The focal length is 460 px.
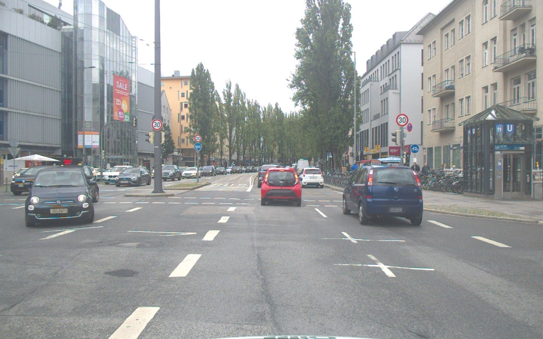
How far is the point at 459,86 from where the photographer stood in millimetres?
48497

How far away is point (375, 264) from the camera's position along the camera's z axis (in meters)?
7.30

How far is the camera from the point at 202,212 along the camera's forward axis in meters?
14.9

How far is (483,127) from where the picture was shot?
840 inches

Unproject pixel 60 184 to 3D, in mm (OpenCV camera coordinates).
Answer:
(-5768, 464, 12206)

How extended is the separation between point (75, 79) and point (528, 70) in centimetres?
5936

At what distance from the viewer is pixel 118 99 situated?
7285cm

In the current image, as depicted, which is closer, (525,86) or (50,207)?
(50,207)

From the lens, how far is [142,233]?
403 inches

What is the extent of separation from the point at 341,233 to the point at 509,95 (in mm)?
34800

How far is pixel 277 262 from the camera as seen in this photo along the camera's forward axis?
7.33m

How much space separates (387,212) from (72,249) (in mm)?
7362

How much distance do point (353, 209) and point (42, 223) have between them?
352 inches

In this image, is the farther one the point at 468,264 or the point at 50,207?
the point at 50,207

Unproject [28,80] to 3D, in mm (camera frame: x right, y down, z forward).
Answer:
(-33179, -11097, 61294)

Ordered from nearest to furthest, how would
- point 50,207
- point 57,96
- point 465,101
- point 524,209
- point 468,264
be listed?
1. point 468,264
2. point 50,207
3. point 524,209
4. point 465,101
5. point 57,96

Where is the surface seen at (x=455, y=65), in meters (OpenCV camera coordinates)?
(19.40, -10.41, 49.31)

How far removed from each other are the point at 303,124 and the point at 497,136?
153ft

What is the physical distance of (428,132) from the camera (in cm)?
5749

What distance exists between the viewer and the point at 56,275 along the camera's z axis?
21.2 feet

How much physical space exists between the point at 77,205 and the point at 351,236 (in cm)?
698

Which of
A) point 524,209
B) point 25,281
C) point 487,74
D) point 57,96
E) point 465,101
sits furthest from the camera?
point 57,96

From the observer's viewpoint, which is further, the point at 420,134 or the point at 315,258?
the point at 420,134
